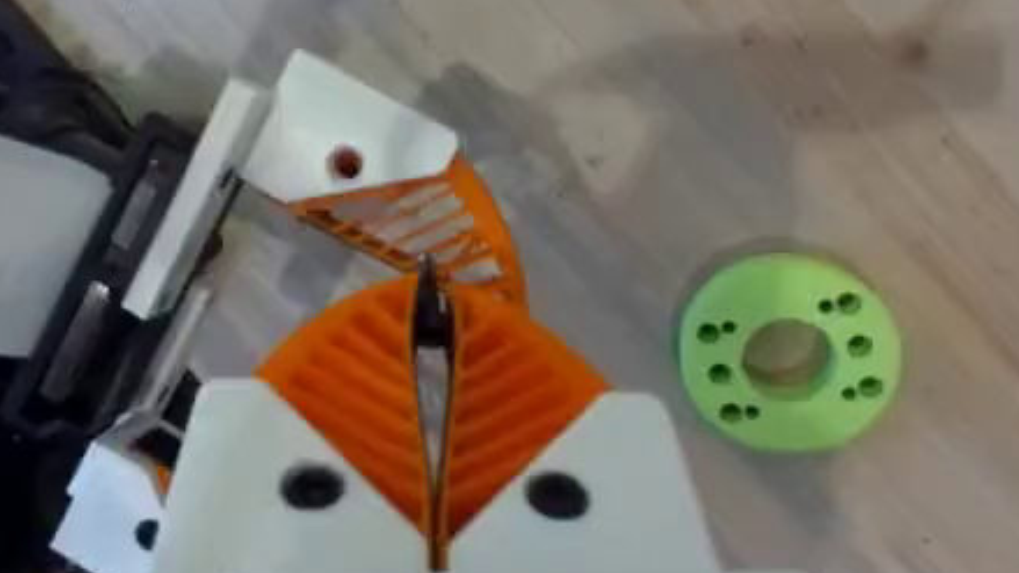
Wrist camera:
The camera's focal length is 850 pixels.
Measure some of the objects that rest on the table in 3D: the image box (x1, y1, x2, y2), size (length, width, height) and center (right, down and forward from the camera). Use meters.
- green round disc: [678, 253, 901, 452]; [0.088, 0.086, 0.020]; [0.120, 0.026, 0.393] m

